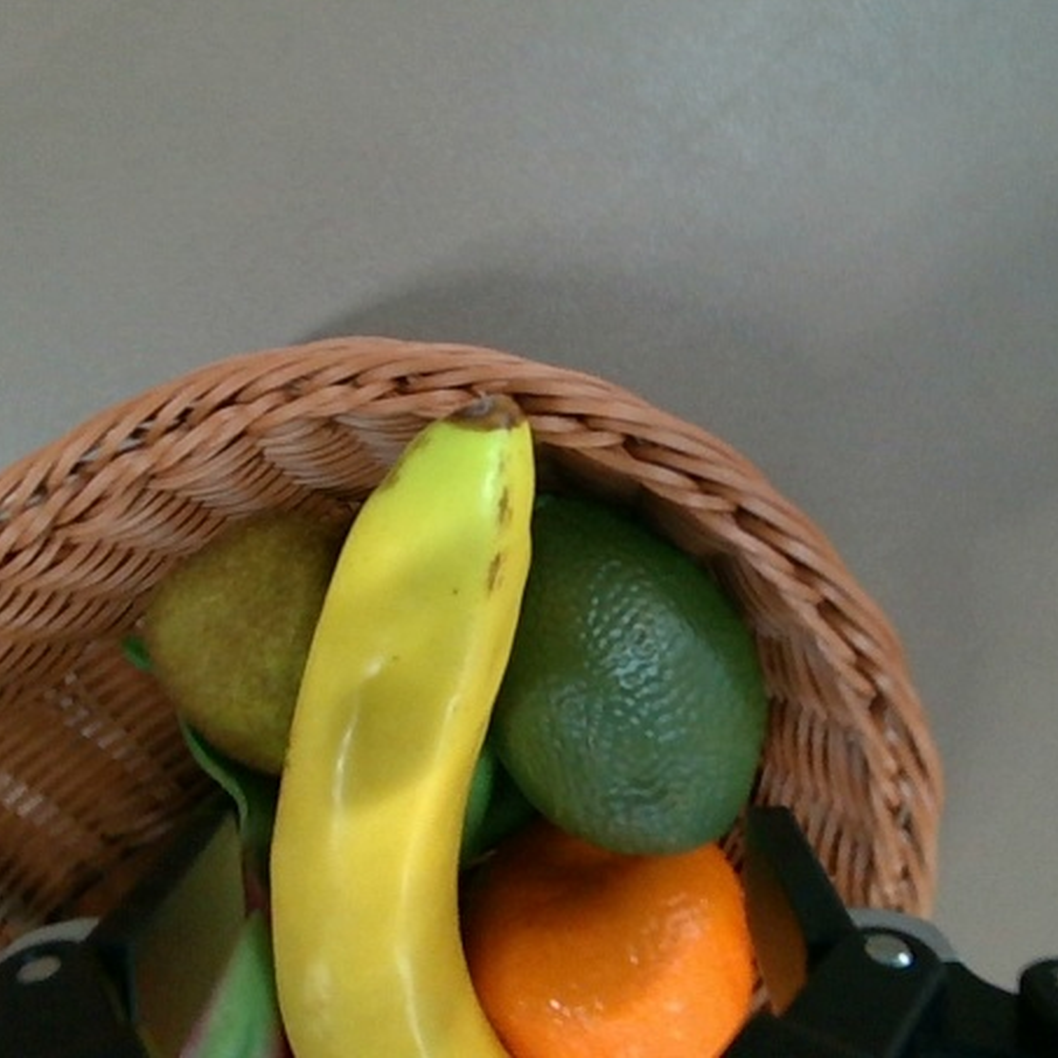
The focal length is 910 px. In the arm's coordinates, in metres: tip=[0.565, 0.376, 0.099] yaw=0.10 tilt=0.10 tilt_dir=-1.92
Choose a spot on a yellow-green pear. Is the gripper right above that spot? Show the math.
Yellow-green pear: pixel (246, 638)
Where the gripper would land: (508, 741)
Gap right in the picture ≈ -0.057 m
Gap up in the picture ≈ 0.023 m
Picture right, in the arm's axes = (cos(yaw), sin(yaw)) = (cos(0.10), sin(0.10)) = (0.995, 0.100)
Picture up, in the arm's axes = (-sin(yaw), cos(yaw)) = (-0.100, 0.995)
Move = gap right · picture right + gap up · picture up = -0.057 · (0.995, 0.100) + 0.023 · (-0.100, 0.995) = (-0.059, 0.017) m
Target = tip + move = (0.565, 0.376) + (-0.059, 0.017) = (0.506, 0.393) m
Distance to move = √((-0.059)² + 0.017²) = 0.061 m
Lined up (within 0.02 m)? 0.061 ≥ 0.02, so no
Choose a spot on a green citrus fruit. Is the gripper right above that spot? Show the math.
Green citrus fruit: pixel (627, 673)
Where the gripper would land: (508, 741)
Gap right in the picture ≈ 0.026 m
Gap up in the picture ≈ 0.018 m
Picture right, in the arm's axes = (cos(yaw), sin(yaw)) = (cos(0.10), sin(0.10)) = (0.995, 0.100)
Picture up, in the arm's axes = (-sin(yaw), cos(yaw)) = (-0.100, 0.995)
Move = gap right · picture right + gap up · picture up = 0.026 · (0.995, 0.100) + 0.018 · (-0.100, 0.995) = (0.024, 0.021) m
Target = tip + move = (0.565, 0.376) + (0.024, 0.021) = (0.589, 0.397) m
Distance to move = √(0.024² + 0.021²) = 0.032 m
Lined up (within 0.02 m)? 0.032 ≥ 0.02, so no
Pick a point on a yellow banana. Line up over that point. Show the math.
Yellow banana: pixel (393, 755)
Where the gripper would land: (508, 741)
Gap right in the picture ≈ -0.019 m
Gap up in the picture ≈ 0.011 m
Picture right, in the arm's axes = (cos(yaw), sin(yaw)) = (cos(0.10), sin(0.10)) = (0.995, 0.100)
Picture up, in the arm's axes = (-sin(yaw), cos(yaw)) = (-0.100, 0.995)
Move = gap right · picture right + gap up · picture up = -0.019 · (0.995, 0.100) + 0.011 · (-0.100, 0.995) = (-0.020, 0.009) m
Target = tip + move = (0.565, 0.376) + (-0.020, 0.009) = (0.545, 0.385) m
Distance to move = √((-0.020)² + 0.009²) = 0.022 m
Already lined up (within 0.02 m)? 0.022 ≥ 0.02, so no
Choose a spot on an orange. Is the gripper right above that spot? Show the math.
Orange: pixel (617, 951)
Where the gripper would land: (508, 741)
Gap right in the picture ≈ 0.024 m
Gap up in the picture ≈ -0.050 m
Picture right, in the arm's axes = (cos(yaw), sin(yaw)) = (cos(0.10), sin(0.10)) = (0.995, 0.100)
Picture up, in the arm's axes = (-sin(yaw), cos(yaw)) = (-0.100, 0.995)
Move = gap right · picture right + gap up · picture up = 0.024 · (0.995, 0.100) + (-0.050) · (-0.100, 0.995) = (0.029, -0.047) m
Target = tip + move = (0.565, 0.376) + (0.029, -0.047) = (0.594, 0.329) m
Distance to move = √(0.029² + (-0.047)²) = 0.055 m
Lined up (within 0.02 m)? 0.055 ≥ 0.02, so no
